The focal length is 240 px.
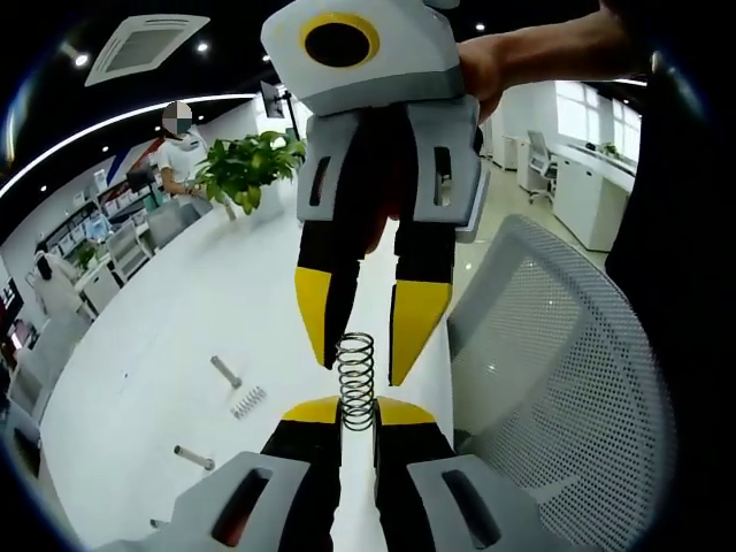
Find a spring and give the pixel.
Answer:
[358,381]

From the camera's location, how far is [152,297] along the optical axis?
0.53 metres

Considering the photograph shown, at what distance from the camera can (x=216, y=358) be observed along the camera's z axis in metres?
0.25

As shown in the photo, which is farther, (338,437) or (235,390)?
(235,390)

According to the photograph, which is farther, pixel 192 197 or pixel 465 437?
pixel 192 197

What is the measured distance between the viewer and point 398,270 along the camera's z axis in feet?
0.30

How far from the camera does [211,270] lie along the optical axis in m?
0.56

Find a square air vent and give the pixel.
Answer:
[144, 39]

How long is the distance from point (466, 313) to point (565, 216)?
8.497ft

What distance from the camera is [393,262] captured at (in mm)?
441

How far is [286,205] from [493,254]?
0.81 metres

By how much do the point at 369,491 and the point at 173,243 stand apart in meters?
1.26

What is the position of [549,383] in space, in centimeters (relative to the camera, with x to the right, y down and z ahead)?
(18.9, 9.8, 17.8)

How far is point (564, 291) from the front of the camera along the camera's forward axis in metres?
0.16

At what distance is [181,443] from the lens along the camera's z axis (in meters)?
0.20

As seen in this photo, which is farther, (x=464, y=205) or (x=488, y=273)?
(x=488, y=273)

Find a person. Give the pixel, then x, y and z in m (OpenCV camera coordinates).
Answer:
(182, 155), at (-1.099, -0.802, 1.020)

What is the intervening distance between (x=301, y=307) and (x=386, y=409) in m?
0.06

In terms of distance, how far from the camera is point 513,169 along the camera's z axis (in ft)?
11.40

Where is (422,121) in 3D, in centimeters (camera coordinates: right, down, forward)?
(2.6, -7.1, 8.5)
